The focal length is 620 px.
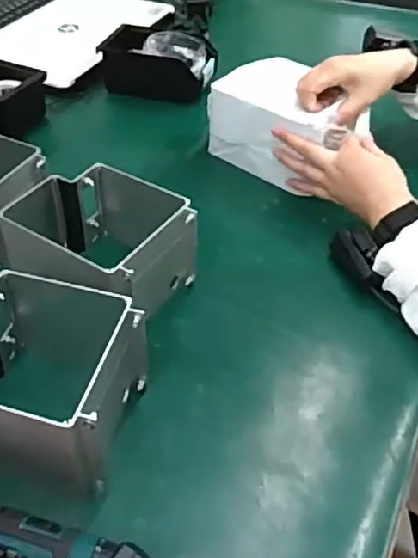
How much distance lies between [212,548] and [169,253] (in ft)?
0.893

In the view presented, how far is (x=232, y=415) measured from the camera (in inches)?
22.08

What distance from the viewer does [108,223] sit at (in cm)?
68.9

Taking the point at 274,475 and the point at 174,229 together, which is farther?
the point at 174,229

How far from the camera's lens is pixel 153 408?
0.563m

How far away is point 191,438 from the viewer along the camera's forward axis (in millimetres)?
545

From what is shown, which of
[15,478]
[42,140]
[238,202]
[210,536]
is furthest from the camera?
[42,140]

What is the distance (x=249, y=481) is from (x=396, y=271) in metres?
0.252

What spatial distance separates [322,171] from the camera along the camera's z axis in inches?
28.48

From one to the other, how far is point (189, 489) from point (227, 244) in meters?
0.291

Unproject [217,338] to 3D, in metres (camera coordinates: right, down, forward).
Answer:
(0.007, 0.057, 0.623)

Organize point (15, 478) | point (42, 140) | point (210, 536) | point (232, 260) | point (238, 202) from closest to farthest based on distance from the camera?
point (210, 536) → point (15, 478) → point (232, 260) → point (238, 202) → point (42, 140)

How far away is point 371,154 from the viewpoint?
0.707 metres

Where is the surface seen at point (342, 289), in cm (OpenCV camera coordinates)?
(13.8, 0.8, 66.9)

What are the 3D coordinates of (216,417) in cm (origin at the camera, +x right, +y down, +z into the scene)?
(0.5, 12.0, 55.9)

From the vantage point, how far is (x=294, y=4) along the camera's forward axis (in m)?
1.322

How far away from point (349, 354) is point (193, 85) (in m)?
0.540

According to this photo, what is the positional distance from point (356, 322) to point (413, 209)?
5.09 inches

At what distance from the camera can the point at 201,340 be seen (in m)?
0.621

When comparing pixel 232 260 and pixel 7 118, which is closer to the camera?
pixel 232 260

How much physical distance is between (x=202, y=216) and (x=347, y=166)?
0.575 ft

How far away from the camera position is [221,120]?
0.798 metres

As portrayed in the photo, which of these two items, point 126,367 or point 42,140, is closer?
point 126,367
